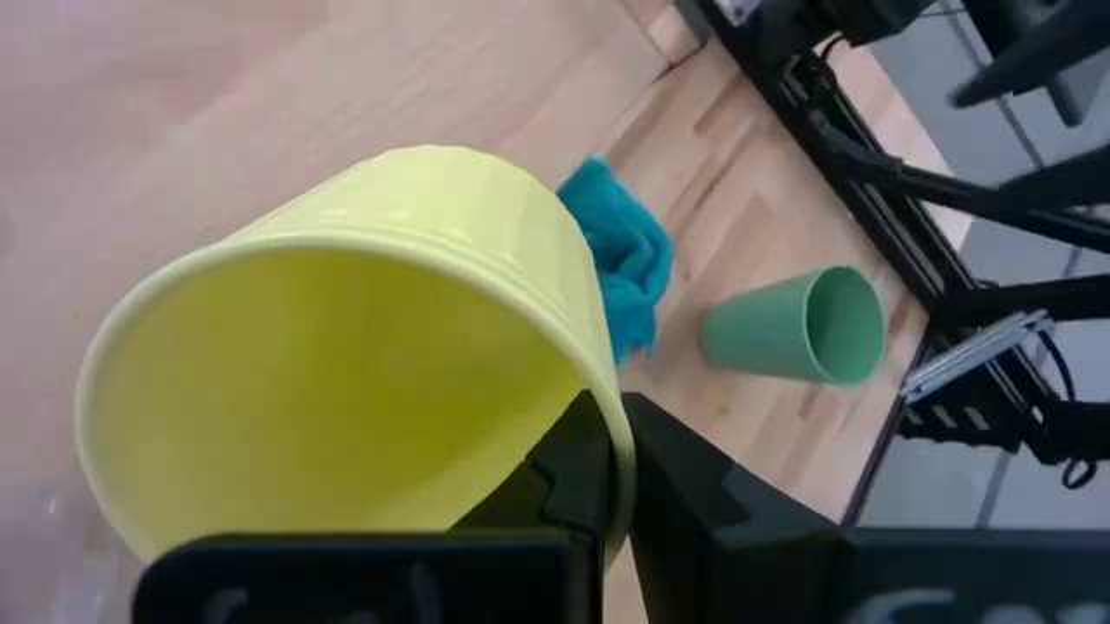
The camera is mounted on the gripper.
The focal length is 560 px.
Prompt: How long is the green cup physically?
Response: Approximately 13.6 centimetres

Prompt: Would you mind estimating how wide the green cup is?
Response: Approximately 7.0 centimetres

Prompt: Need depth of the green cup from the camera.
Response: Approximately 37.5 centimetres

